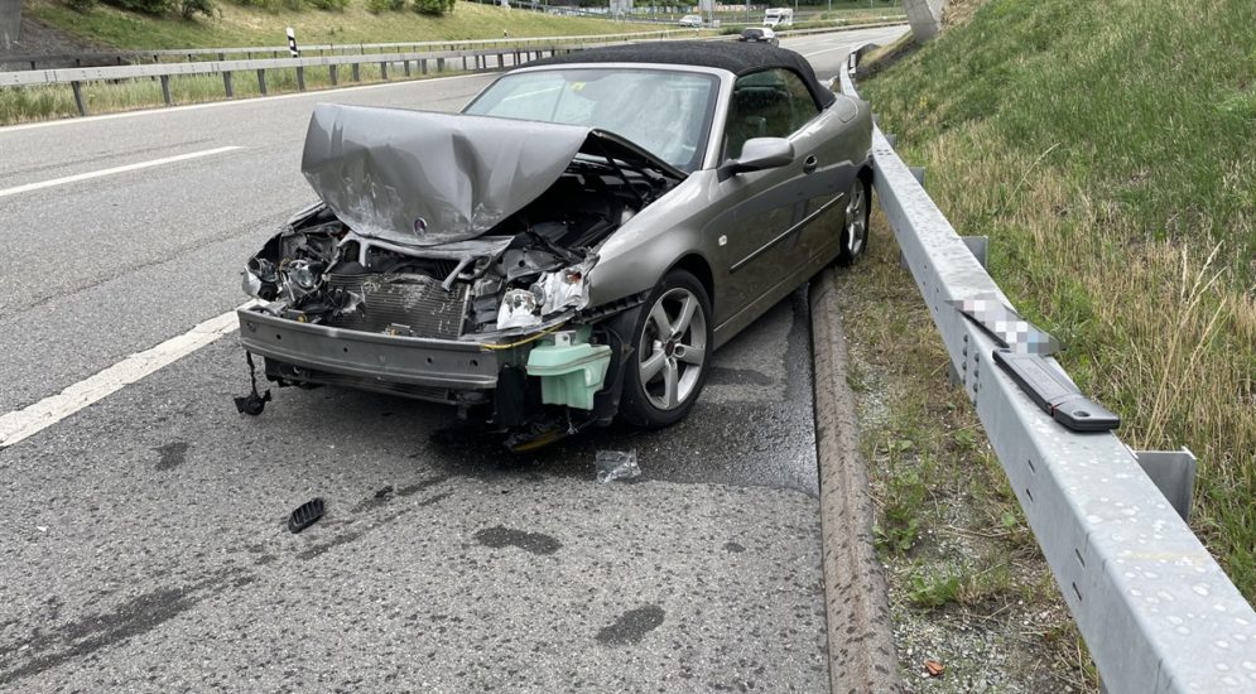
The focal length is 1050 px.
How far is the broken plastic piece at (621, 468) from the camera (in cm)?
434.8
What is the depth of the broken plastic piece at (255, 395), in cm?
466.8
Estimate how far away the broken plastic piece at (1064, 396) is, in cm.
257.2
